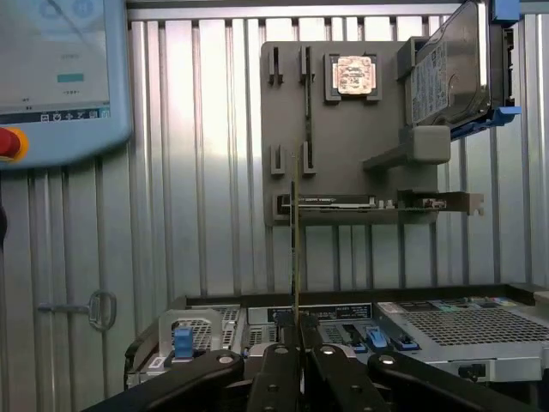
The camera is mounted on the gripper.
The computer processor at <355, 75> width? about 1.8 inches
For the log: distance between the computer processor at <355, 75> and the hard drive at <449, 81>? about 4.4 inches
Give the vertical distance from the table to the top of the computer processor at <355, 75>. about 0.9 inches
